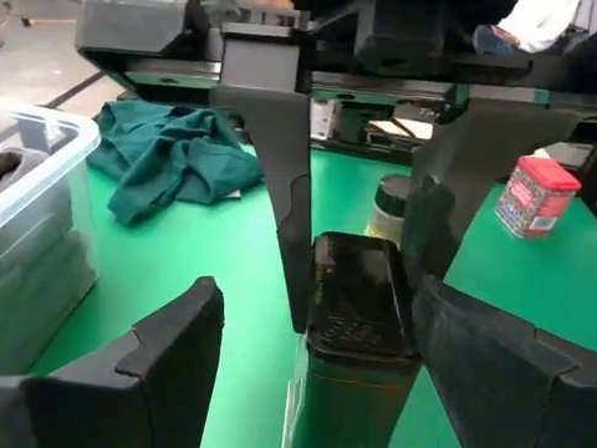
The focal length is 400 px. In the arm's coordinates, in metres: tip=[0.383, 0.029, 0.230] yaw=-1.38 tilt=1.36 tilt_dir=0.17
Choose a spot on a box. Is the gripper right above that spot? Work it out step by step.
Box: pixel (357, 305)
Spot straight below the gripper: (314, 313)
Error right in the image ≈ 0.013 m
Error up in the image ≈ 0.004 m
Image right, in the arm's axes = (cos(yaw), sin(yaw)) = (cos(-1.38), sin(-1.38)) = (0.190, -0.982)
Image up, in the arm's axes = (-sin(yaw), cos(yaw)) = (0.982, 0.190)
Move = error right × image right + error up × image up = 0.013 × (0.190, -0.982) + 0.004 × (0.982, 0.190) = (0.006, -0.012) m
Goal = tip + move = (0.383, 0.029) + (0.006, -0.012) = (0.389, 0.017) m
Length of the move = √(0.006² + (-0.012)²) = 0.013 m
Lined up (within 0.02 m)? 0.013 < 0.02, so yes
